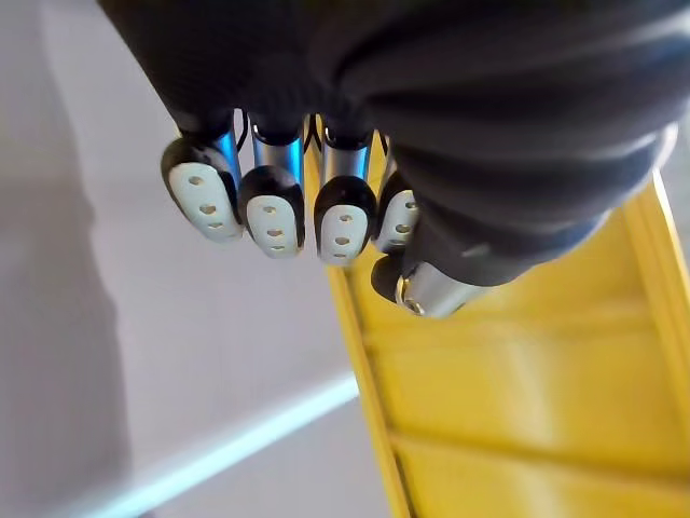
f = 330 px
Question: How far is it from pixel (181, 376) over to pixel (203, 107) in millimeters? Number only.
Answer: 583

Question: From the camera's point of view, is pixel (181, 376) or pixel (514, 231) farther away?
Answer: pixel (181, 376)

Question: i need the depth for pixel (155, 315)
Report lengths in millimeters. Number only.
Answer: 543

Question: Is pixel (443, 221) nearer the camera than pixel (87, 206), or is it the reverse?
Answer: pixel (443, 221)

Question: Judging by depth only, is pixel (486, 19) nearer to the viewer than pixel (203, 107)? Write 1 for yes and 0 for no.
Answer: 1

